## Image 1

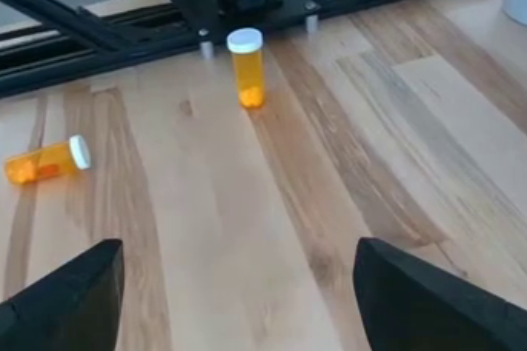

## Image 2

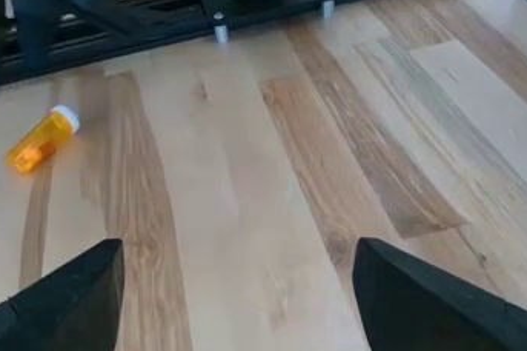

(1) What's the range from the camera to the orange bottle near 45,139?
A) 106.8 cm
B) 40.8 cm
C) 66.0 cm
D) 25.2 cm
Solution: B
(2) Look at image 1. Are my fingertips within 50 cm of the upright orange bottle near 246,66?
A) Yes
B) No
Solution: A
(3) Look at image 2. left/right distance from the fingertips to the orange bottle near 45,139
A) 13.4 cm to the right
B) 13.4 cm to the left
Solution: B
